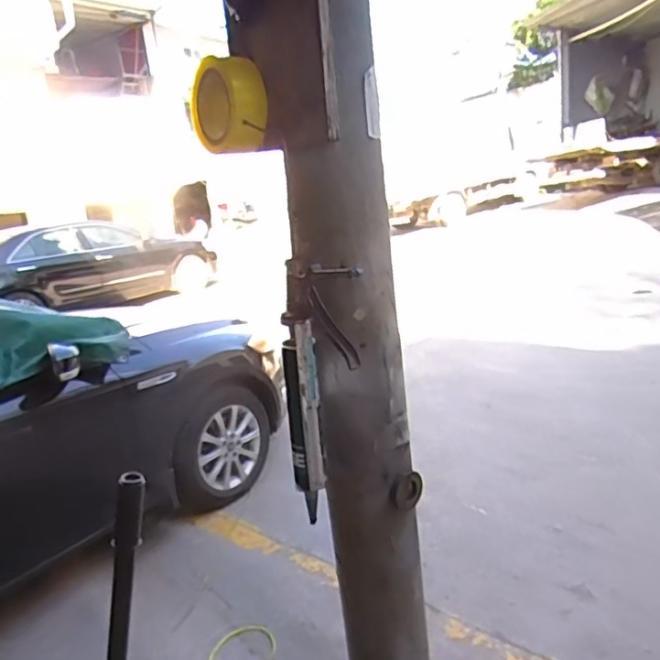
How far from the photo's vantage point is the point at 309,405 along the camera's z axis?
0.771m

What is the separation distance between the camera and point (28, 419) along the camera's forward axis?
216.2cm

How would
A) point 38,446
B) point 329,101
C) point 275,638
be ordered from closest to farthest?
point 329,101
point 275,638
point 38,446

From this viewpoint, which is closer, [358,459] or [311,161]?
[311,161]

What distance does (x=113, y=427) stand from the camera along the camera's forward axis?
7.828 ft

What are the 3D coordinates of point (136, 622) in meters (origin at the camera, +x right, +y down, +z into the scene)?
(-0.723, 1.092, 2.105)

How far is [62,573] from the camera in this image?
2.103 metres

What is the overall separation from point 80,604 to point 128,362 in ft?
2.972

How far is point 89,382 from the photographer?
2.269 meters

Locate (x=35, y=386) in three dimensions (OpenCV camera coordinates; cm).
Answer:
(-110.3, 21.2, 210.5)

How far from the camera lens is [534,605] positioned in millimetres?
2004

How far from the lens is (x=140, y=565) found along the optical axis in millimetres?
2384

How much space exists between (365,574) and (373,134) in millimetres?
646

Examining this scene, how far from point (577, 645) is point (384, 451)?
1.552 metres

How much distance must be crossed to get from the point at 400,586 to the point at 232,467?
2.083 metres

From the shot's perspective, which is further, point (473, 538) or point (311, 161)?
point (473, 538)

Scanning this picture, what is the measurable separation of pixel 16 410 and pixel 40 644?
81.7cm

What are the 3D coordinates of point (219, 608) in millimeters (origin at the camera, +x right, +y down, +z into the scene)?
(-416, 1046, 2116)

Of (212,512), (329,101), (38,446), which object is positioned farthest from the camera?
(212,512)

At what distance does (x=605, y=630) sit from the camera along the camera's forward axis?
1881mm

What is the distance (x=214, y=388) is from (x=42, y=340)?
0.831m

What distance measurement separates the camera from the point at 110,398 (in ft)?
7.755

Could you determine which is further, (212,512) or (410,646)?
(212,512)
